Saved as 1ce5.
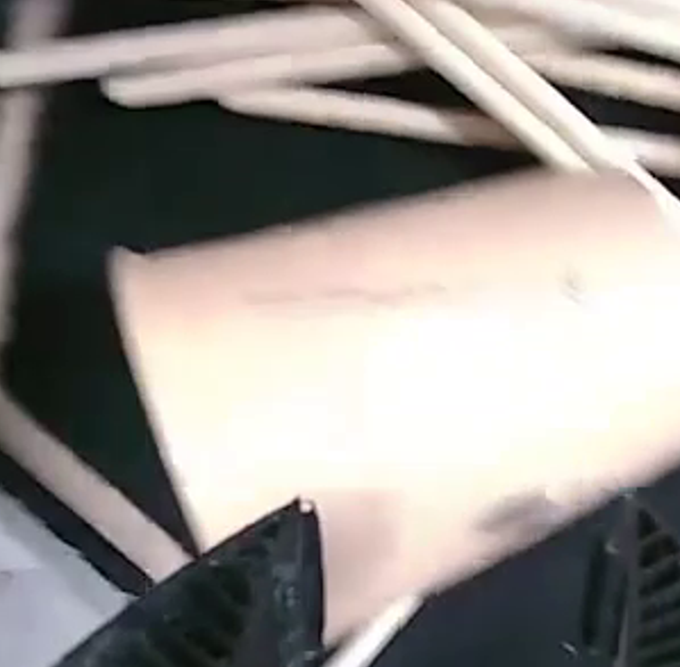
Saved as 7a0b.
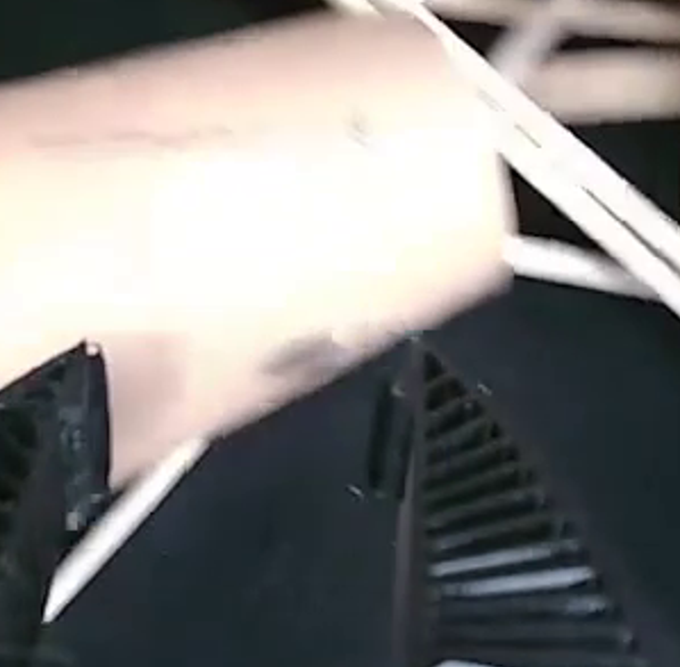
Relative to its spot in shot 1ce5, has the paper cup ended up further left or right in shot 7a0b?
left
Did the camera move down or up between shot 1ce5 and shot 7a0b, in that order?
down
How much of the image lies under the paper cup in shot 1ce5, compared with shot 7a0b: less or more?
less
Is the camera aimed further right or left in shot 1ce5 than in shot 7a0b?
left
